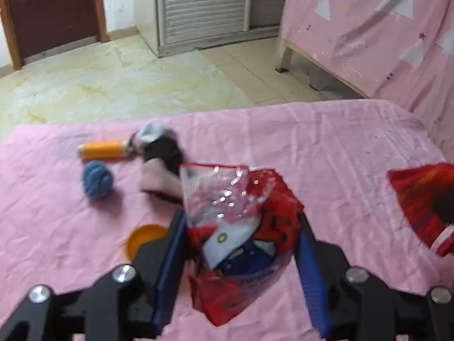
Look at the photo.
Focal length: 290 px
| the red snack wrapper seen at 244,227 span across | 39 mm. |
